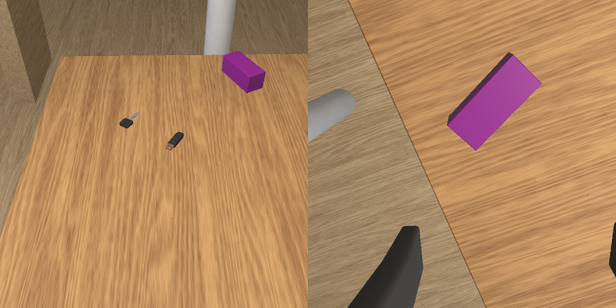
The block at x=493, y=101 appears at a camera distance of 0.355 m.
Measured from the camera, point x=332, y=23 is 1.100 m away.
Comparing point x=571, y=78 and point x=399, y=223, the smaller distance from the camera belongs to point x=571, y=78.
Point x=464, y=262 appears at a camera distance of 1.395 m.
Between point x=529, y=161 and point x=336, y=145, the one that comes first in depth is point x=529, y=161.
